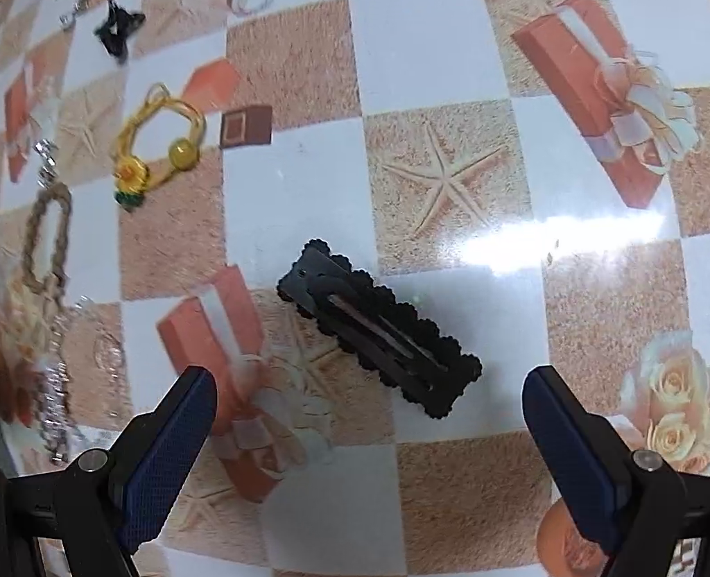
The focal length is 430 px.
The spot at pixel (598, 204) has a depth from the camera of 145 millimeters.
Comparing how far the spot at pixel (231, 276) and the spot at pixel (49, 520) are from the camera, the nearer is the spot at pixel (49, 520).
The distance of the spot at pixel (203, 33) from the spot at pixel (53, 17) is about 170 millimeters.
